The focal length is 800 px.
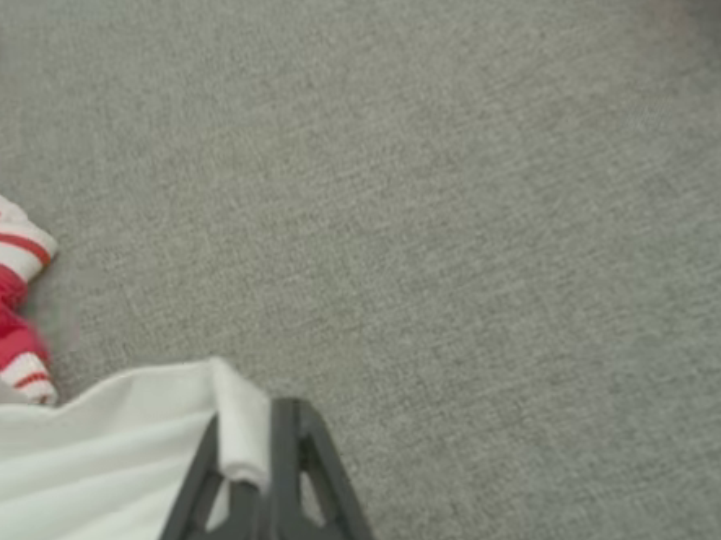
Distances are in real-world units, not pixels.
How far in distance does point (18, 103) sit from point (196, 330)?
0.124 m

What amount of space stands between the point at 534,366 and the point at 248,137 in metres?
0.100

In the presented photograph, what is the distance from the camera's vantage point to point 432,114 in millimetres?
210

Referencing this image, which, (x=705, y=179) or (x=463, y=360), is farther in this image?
(x=705, y=179)

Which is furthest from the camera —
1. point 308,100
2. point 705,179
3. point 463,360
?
point 308,100

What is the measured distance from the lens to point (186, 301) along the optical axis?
177 millimetres

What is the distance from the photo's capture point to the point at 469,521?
0.453ft

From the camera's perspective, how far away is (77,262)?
0.191 meters

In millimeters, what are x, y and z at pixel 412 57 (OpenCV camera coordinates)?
(13, -56, 228)

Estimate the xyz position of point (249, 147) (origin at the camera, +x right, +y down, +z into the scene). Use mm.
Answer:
(-29, -32, 211)

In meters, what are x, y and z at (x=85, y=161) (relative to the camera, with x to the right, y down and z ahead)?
(-0.076, -0.030, 0.219)

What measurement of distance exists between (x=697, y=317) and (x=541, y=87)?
0.248 ft

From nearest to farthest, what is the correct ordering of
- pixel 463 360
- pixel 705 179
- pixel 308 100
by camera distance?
pixel 463 360
pixel 705 179
pixel 308 100

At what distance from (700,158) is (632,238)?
28mm

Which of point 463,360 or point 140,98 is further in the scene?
point 140,98

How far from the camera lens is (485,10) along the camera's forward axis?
0.239m

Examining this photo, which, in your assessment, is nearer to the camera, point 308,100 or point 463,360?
point 463,360

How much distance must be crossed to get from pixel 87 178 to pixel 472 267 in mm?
107

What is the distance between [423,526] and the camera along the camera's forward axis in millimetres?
138

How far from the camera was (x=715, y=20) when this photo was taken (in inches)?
8.62

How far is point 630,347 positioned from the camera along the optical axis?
0.157 metres

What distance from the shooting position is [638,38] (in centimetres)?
21.8
